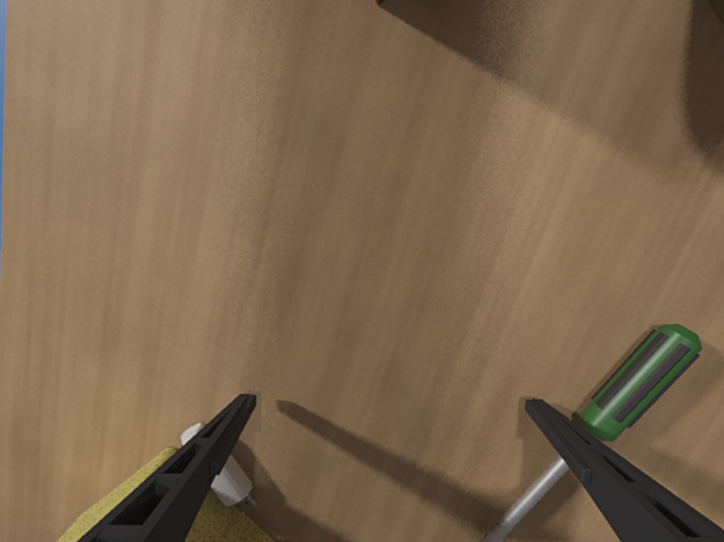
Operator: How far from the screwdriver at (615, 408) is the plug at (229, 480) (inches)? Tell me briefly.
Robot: ~5.4 in
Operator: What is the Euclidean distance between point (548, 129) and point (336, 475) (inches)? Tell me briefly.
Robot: Approximately 5.6 in.
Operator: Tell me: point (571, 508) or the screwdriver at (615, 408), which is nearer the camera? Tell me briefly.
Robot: The screwdriver at (615, 408) is closer.
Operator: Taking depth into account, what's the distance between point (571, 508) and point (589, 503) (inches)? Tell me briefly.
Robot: They're about 0.3 in apart.
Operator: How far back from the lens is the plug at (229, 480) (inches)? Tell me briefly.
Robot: Looks like 5.0 in.
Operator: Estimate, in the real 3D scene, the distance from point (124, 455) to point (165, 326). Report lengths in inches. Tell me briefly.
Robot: 2.4 in or so.
